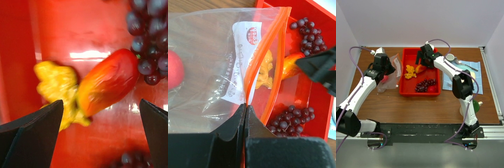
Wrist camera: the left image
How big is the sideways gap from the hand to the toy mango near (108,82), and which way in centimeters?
0.9 centimetres to the right
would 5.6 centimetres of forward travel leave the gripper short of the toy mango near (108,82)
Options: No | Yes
No
